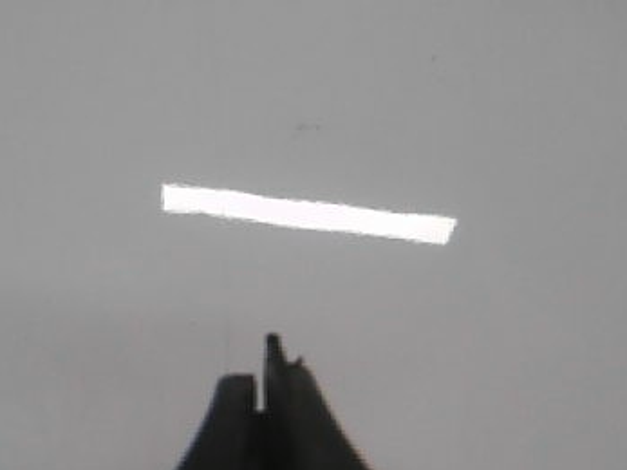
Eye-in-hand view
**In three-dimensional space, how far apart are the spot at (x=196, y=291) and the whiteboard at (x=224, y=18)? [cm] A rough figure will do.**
10 cm

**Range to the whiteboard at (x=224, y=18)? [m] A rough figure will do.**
0.33 m

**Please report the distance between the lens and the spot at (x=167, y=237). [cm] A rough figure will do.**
32 cm

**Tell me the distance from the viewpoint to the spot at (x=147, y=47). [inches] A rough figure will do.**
13 in

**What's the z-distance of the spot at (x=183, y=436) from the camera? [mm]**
319 mm

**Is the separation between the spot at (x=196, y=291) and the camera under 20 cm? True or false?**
False

